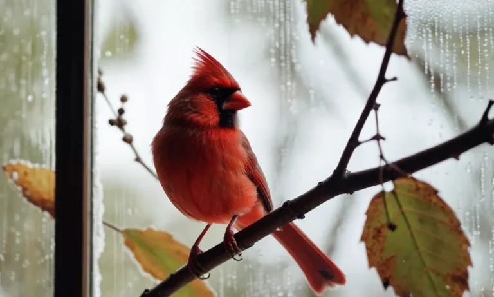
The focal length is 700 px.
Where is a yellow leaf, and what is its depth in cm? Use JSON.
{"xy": [33, 183], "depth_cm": 58.9}
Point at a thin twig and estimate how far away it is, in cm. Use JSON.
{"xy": [122, 123], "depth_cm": 55.3}
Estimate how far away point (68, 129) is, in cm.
56.4
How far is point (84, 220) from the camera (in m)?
0.56
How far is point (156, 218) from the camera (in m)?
0.56
